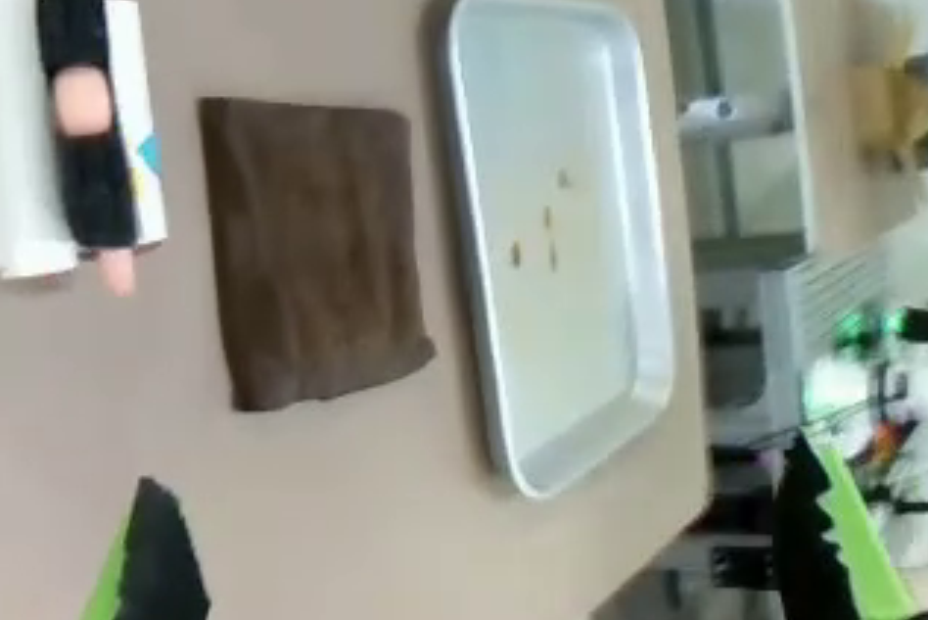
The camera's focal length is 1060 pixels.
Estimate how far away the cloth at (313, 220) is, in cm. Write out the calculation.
Physical span ≈ 16.2 cm
Edges: (301, 105), (333, 397)
Span in pixels = √((333 − 301)² + (397 − 105)²) = 294 px
Depth = focal length × physical span ÷ span in pixels = 1060 × 16.2 ÷ 294 = 58.4 cm
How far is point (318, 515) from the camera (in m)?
0.572
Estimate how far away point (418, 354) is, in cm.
64.7
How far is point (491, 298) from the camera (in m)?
0.739
